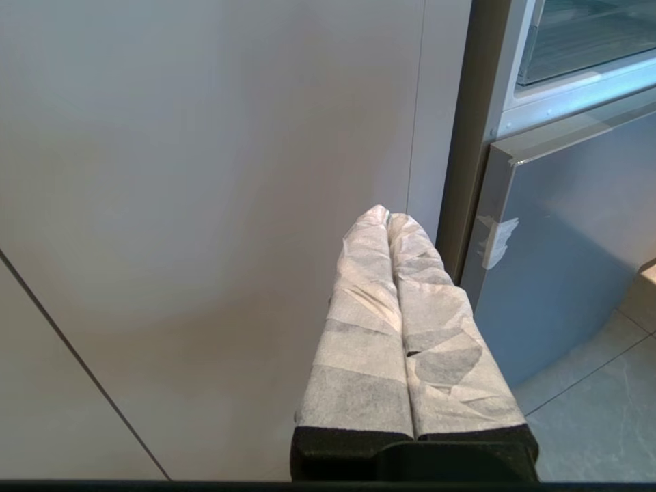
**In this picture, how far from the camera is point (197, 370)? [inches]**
23.1

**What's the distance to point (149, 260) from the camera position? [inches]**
17.9

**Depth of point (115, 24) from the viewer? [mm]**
333

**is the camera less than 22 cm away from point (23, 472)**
no

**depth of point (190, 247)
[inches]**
18.6

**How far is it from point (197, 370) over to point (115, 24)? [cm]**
41.3

